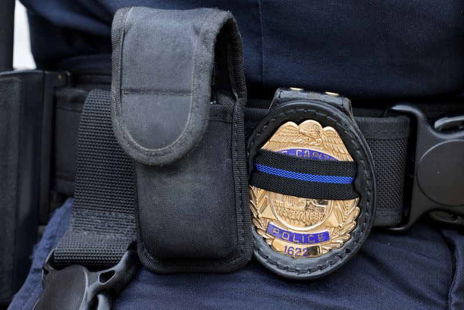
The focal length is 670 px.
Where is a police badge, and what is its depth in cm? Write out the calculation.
Position in the image: (308, 185)
Opposite edges: (308, 277), (310, 93)
Span in pixels = sqrt((310 - 308)^2 + (277 - 93)^2) = 184 px
Physical span ≈ 9.0 cm
Distance = focal length * physical span / span in pixels = 670 * 9.0 / 184 = 32.8 cm
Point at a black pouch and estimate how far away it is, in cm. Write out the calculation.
Position in the image: (183, 135)
Opposite edges: (167, 12), (202, 270)
Span in pixels = sqrt((202 - 167)^2 + (270 - 12)^2) = 260 px
Physical span ≈ 12.1 cm
Distance = focal length * physical span / span in pixels = 670 * 12.1 / 260 = 31.2 cm
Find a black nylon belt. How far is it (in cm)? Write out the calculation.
Position in the image: (119, 181)
Opposite edges: (58, 181), (403, 158)
Span in pixels = sqrt((403 - 58)^2 + (181 - 158)^2) = 346 px
Physical span ≈ 18.4 cm
Distance = focal length * physical span / span in pixels = 670 * 18.4 / 346 = 35.6 cm
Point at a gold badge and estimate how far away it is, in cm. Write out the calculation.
Position in the image: (299, 212)
Opposite edges: (301, 256), (307, 121)
Span in pixels = sqrt((307 - 301)^2 + (256 - 121)^2) = 135 px
Physical span ≈ 6.7 cm
Distance = focal length * physical span / span in pixels = 670 * 6.7 / 135 = 33.3 cm
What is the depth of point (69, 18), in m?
0.372
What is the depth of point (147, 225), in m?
0.318
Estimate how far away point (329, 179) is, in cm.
32.4
